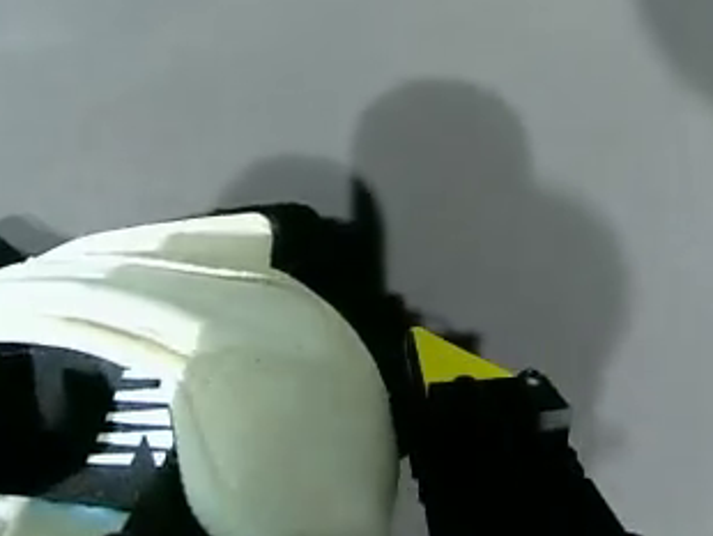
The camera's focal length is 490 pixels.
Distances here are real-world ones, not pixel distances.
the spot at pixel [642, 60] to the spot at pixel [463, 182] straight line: 104 mm
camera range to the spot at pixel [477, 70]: 183 mm
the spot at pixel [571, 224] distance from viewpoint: 192 mm
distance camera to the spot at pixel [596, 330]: 200 mm
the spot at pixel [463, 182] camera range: 191 mm
